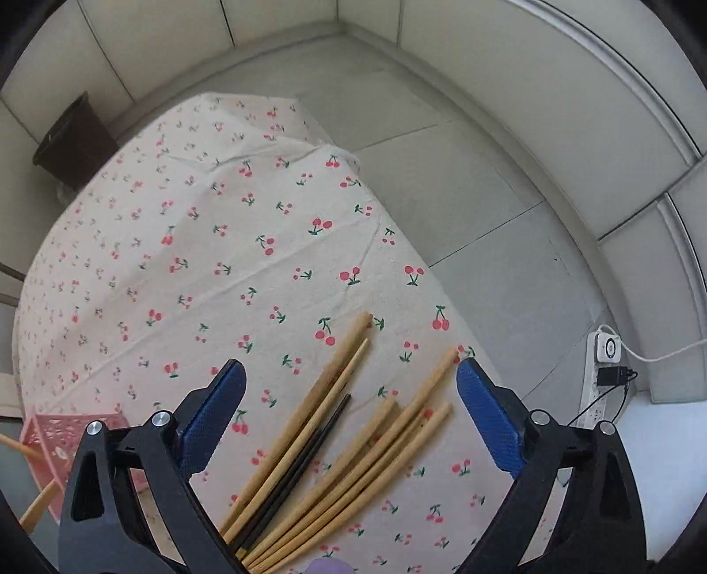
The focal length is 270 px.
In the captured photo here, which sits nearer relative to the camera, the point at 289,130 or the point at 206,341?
the point at 206,341

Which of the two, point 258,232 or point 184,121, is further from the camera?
point 184,121

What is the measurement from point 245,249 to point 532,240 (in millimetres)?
543

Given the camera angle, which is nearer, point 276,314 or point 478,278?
point 276,314

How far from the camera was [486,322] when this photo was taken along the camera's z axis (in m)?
0.434

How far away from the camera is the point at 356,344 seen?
0.557 feet

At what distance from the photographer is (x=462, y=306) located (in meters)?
0.442

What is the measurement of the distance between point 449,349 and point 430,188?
1.404ft

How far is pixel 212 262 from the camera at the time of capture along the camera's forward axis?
0.184 meters

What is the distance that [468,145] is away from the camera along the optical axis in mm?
547

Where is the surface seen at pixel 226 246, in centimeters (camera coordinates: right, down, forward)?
(-9.5, -3.2, 18.8)

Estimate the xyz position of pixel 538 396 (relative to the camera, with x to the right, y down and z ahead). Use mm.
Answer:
(347, 203, 394)

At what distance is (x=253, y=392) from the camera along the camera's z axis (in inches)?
6.34

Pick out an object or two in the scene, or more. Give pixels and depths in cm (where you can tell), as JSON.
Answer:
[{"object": "cherry-print table", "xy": [186, 247], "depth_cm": 18.4}, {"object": "pink basket", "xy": [49, 437]}]

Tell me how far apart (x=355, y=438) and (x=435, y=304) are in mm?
101

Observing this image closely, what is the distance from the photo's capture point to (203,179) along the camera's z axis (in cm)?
19.8

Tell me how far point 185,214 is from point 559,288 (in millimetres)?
625

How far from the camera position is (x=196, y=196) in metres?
0.193
